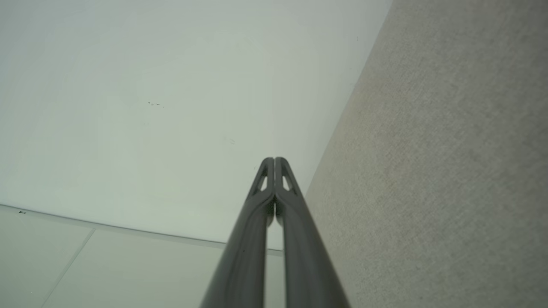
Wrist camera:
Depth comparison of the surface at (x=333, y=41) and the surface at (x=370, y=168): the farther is the surface at (x=333, y=41).
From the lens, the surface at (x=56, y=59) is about 0.514 m away.
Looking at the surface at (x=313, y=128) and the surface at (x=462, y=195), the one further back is the surface at (x=313, y=128).
